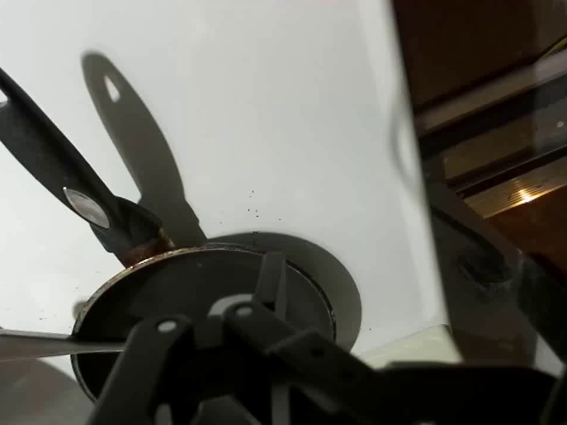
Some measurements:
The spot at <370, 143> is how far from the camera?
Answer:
0.33 metres
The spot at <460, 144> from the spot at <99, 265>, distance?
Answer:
1.18 metres
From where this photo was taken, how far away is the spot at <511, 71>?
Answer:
1.21 metres
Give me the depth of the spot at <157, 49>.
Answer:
0.28 metres
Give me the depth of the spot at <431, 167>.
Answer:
1.30 metres
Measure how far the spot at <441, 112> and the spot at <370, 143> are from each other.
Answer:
1.02 metres
